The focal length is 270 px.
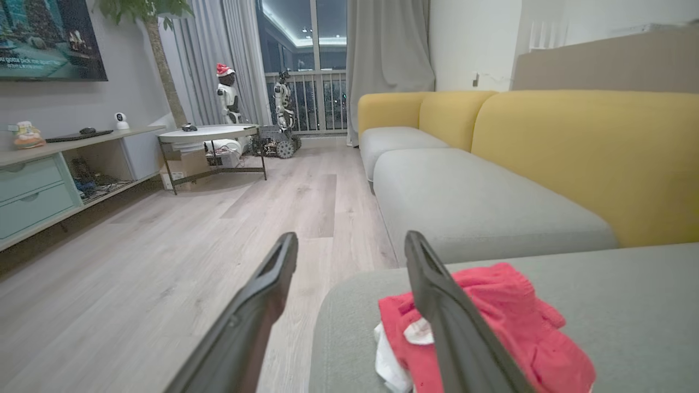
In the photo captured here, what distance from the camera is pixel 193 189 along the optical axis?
224.4cm

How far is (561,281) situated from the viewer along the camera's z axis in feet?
1.582

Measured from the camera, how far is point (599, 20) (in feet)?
4.522

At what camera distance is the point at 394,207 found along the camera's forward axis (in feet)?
3.596

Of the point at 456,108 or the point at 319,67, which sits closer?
the point at 456,108

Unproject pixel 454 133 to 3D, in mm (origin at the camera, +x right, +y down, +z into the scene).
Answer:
(718, -434, 1859)

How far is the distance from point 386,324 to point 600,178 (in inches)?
34.34

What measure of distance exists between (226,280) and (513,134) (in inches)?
55.85

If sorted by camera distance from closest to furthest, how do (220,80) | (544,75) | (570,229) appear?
(570,229) < (544,75) < (220,80)

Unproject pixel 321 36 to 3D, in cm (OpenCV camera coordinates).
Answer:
(-35.2, -208.5, 352.5)

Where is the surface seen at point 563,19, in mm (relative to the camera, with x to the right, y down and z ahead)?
(1307, -1087, 1613)

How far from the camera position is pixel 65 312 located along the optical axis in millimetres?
986

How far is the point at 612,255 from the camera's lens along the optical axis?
0.555m

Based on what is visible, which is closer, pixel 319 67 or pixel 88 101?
pixel 88 101

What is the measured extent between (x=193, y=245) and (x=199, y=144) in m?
1.268

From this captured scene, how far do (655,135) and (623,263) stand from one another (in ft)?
1.271

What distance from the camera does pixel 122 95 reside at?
7.301 ft

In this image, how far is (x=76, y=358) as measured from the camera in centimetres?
79.3

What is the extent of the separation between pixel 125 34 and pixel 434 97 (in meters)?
2.712

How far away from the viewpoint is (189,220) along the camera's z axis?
5.571 feet

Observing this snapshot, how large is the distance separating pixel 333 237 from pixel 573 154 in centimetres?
103.6

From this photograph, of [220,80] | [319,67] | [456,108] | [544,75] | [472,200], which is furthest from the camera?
[319,67]
